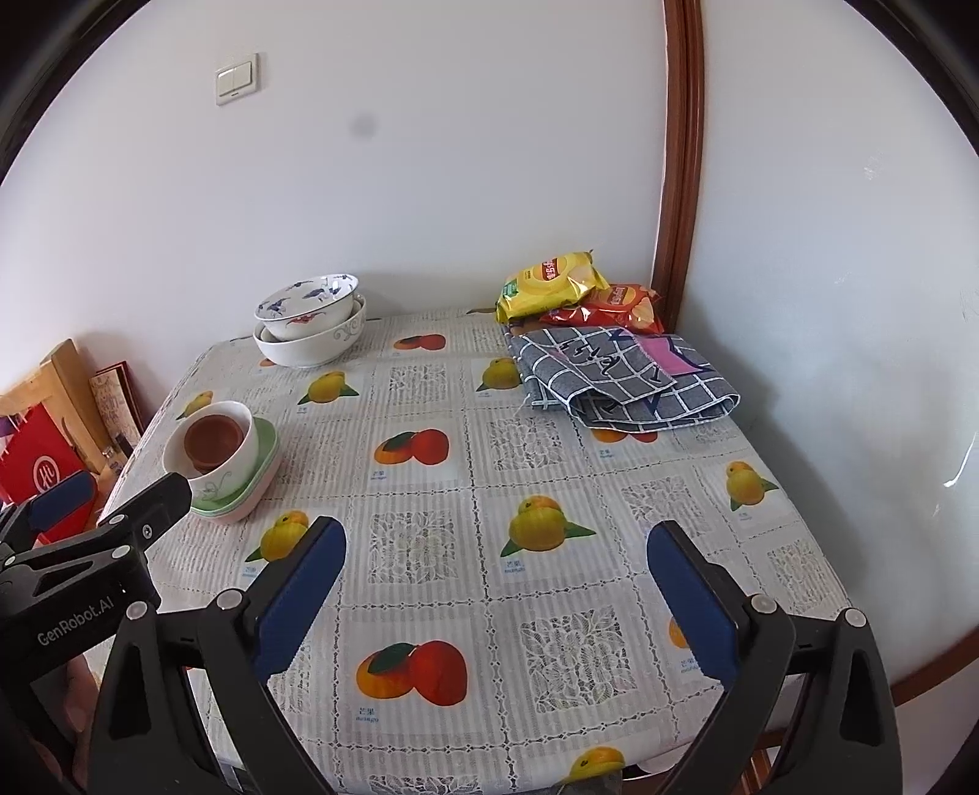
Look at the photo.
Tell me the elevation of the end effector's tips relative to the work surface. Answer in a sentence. The tips are 183 mm up.
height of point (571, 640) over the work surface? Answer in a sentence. It's 0 mm up.
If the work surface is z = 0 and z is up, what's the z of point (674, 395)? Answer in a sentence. Its height is 27 mm.
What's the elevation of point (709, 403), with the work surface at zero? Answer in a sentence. Its height is 42 mm.
